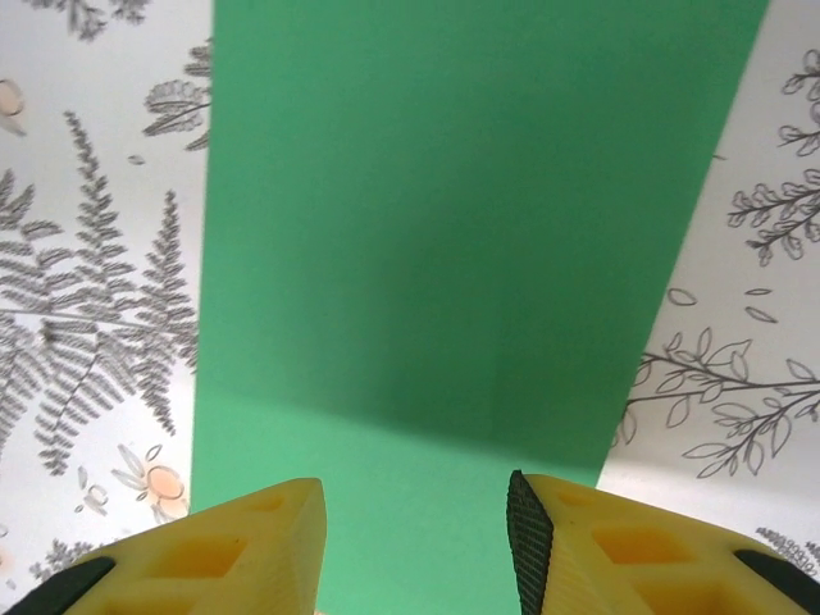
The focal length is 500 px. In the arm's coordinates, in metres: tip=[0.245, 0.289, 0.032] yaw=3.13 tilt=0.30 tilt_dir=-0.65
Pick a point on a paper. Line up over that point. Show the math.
Paper: at (106, 80)
Going straight down, the gripper lands at: (440, 442)
Gap right in the picture: about -0.071 m
Gap up in the picture: about 0.079 m
Picture right, in the arm's axes = (cos(yaw), sin(yaw)) = (cos(3.13), sin(3.13)) = (-1.000, 0.012)
Picture up, in the arm's axes = (-sin(yaw), cos(yaw)) = (-0.012, -1.000)
Move = gap right * picture right + gap up * picture up = -0.071 * (-1.000, 0.012) + 0.079 * (-0.012, -1.000) = (0.070, -0.080) m
Goal = tip + move = (0.245, 0.289) + (0.070, -0.080) = (0.315, 0.209) m
Length of the move = sqrt(0.070^2 + (-0.080)^2) = 0.106 m
Lined up to begin with (within 0.02 m)? 0.106 >= 0.02, so no
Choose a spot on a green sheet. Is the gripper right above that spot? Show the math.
Green sheet: at (454, 185)
Going straight down, the gripper lands at: (440, 442)
Gap right in the picture: about 0.003 m
Gap up in the picture: about 0.056 m
Picture right, in the arm's axes = (cos(yaw), sin(yaw)) = (cos(3.13), sin(3.13)) = (-1.000, 0.012)
Picture up, in the arm's axes = (-sin(yaw), cos(yaw)) = (-0.012, -1.000)
Move = gap right * picture right + gap up * picture up = 0.003 * (-1.000, 0.012) + 0.056 * (-0.012, -1.000) = (-0.004, -0.056) m
Goal = tip + move = (0.245, 0.289) + (-0.004, -0.056) = (0.241, 0.233) m
Length of the move = sqrt((-0.004)^2 + (-0.056)^2) = 0.056 m
Lined up (within 0.02 m)? 0.056 >= 0.02, so no
